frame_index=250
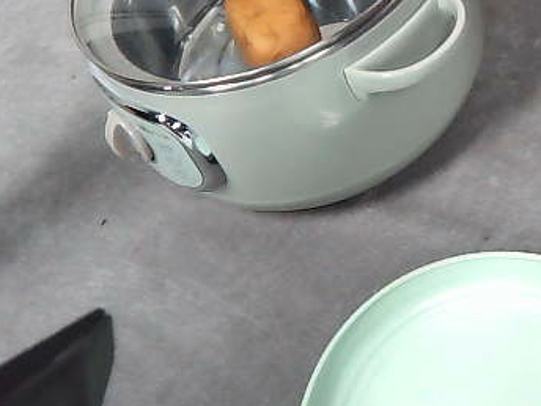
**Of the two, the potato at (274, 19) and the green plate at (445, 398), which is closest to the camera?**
The green plate.

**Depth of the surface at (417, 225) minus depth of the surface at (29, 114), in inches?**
-8.0 inches.

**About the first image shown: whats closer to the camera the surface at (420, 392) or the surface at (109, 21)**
The surface at (420, 392).

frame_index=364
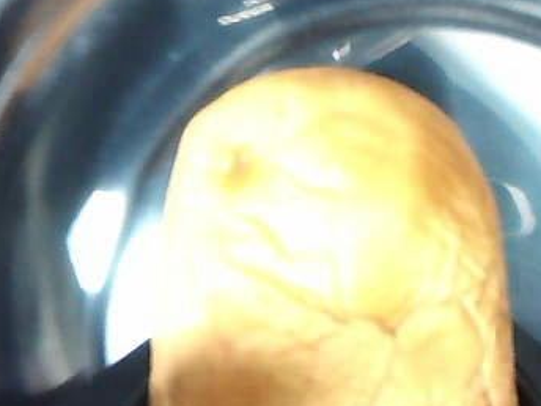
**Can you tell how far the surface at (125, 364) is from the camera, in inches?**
4.1 inches.

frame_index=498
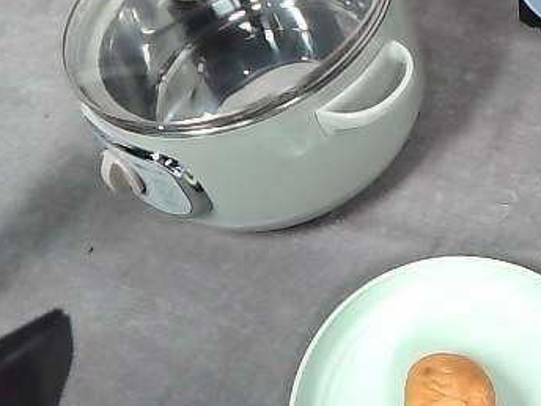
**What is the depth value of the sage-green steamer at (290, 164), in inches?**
17.9 inches.

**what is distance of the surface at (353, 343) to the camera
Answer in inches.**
18.1 inches.

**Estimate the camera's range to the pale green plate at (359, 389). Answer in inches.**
17.6 inches.

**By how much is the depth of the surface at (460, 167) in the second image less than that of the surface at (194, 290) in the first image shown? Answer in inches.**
14.4 inches.

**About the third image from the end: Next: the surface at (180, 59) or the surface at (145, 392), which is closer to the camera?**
The surface at (145, 392).

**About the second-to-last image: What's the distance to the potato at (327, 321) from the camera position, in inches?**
3.5 inches.

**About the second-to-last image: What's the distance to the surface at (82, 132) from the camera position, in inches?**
6.1 inches.

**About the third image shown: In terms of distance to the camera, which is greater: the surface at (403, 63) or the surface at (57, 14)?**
The surface at (57, 14).

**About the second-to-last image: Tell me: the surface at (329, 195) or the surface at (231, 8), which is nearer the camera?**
The surface at (329, 195).

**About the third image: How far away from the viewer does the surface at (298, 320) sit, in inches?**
19.5 inches.

